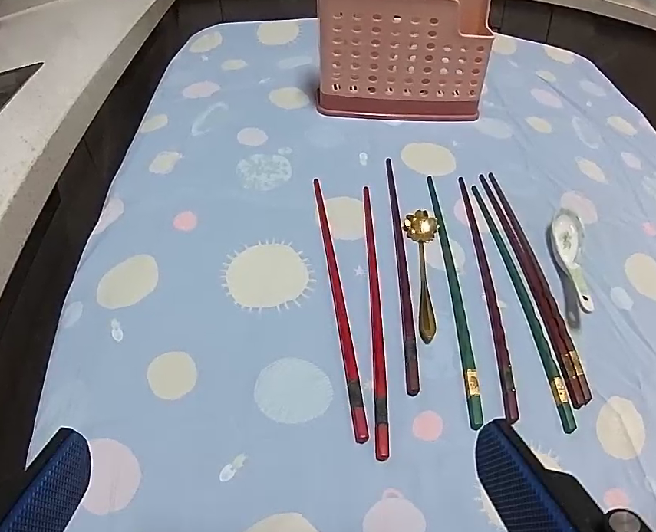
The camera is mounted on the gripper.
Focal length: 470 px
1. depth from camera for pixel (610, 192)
Judging by eye, pixel (610, 192) is 43.5 cm from the camera.
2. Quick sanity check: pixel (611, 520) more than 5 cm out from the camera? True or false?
True
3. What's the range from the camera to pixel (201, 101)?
From the viewpoint of this photo, pixel (201, 101) is 51.5 cm away.
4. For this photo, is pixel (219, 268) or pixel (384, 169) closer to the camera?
Comparing how far pixel (219, 268) and pixel (384, 169) are from the camera, the nearer is pixel (219, 268).
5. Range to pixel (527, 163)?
The image puts pixel (527, 163) at a depth of 45.3 cm.
